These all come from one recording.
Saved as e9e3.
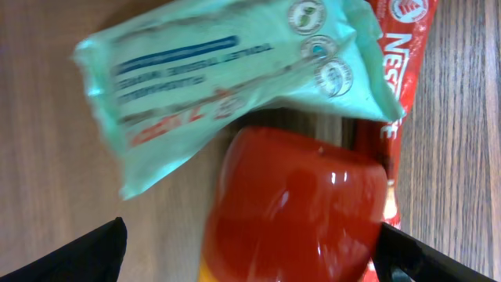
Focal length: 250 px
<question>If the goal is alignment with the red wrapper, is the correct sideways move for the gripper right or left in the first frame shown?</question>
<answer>Right.</answer>
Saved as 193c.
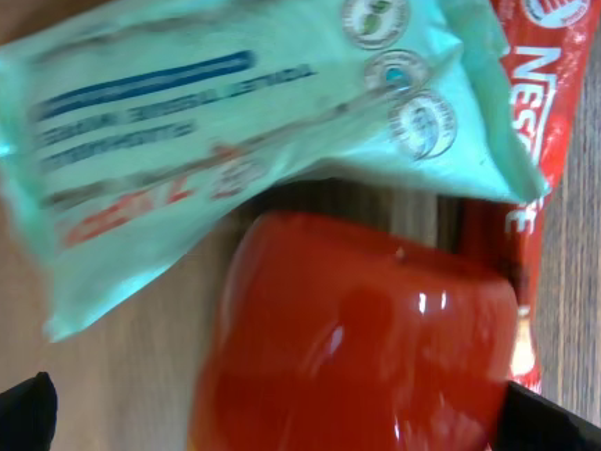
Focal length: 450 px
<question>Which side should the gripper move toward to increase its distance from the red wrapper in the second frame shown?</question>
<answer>Left.</answer>
